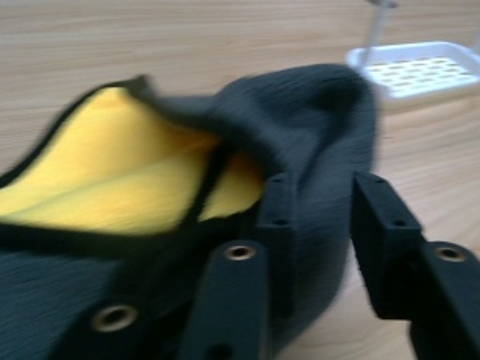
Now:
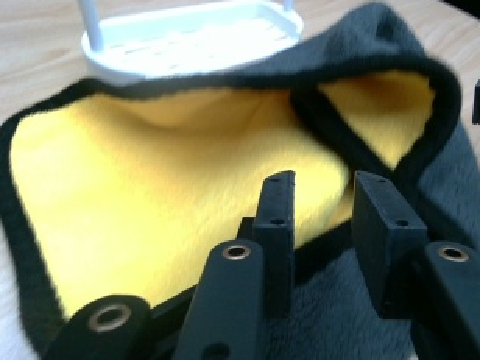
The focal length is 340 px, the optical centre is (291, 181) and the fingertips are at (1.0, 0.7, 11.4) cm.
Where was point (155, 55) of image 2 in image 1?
[383, 75]
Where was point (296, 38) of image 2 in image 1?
out of view
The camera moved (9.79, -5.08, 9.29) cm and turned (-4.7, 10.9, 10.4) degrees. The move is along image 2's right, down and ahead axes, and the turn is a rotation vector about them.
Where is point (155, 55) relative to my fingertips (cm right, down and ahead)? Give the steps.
Same point in image 1: (383, 75)
Lens distortion: small
Without the rotation = (383, 75) rotated by (4.7, -10.9, -10.4) degrees = (295, 38)
Parallax in x = 295 - 155 = 140 px
Pixels from centre = 295 - 291 = 4 px
Depth = (focal length * move right - pixels from centre * move ahead) / parallax = (340 * 9.79 - 4 * 9.29) / 140 = (3328.6 - 37.16) / 140 = 3291.44 / 140 = 23.5 cm
Right of the camera = (x - centre x) * depth / focal length = (155 - 291) * 23.5 / 340 = -9.4 cm
Down from the camera = (y - centre y) * depth / focal length = (55 - 181) * 23.5 / 340 = -8.7 cm
From the fingertips = (right, down, depth) - fingertips = (-9.4, -8.7, 23.5) - (1.0, 0.7, 11.4) = (-10.4, -9.4, 12.1) cm
Between the fingers? no
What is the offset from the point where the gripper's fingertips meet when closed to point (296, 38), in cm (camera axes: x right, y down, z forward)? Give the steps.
Same point in image 1: out of view, so can't triangulate
Depth ≈ 27.2 cm
Right of the camera = (x - centre x) * depth / focal length = (296 - 291) * 27.2 / 340 = 0.4 cm
Down from the camera = (y - centre y) * depth / focal length = (38 - 181) * 27.2 / 340 = -11.4 cm
From the fingertips = (right, down, depth) - fingertips = (0.4, -11.4, 27.2) - (1.0, 0.7, 11.4) = (-0.6, -12.1, 15.8) cm
Between the fingers? no
